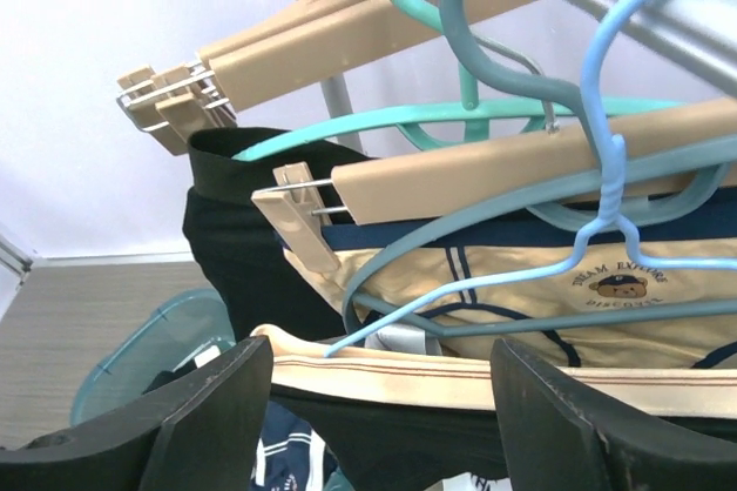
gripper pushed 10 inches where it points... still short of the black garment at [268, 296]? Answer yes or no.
no
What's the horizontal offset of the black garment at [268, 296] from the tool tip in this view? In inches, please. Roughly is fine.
3 to the left
